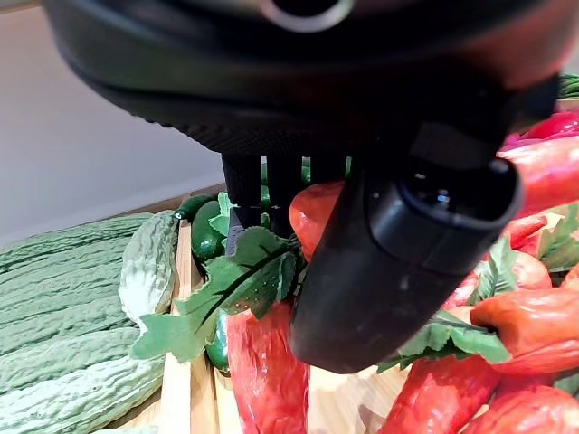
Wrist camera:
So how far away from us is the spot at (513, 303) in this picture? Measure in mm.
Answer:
108 millimetres from the camera.
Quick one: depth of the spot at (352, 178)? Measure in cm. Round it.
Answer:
Maybe 6 centimetres.
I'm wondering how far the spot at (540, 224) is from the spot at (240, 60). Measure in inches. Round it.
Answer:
About 9 inches.
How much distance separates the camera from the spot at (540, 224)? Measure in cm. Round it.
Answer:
The camera is 18 centimetres from the spot at (540, 224).
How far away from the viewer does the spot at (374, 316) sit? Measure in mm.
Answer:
66 millimetres, roughly.
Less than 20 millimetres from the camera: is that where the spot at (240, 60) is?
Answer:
No
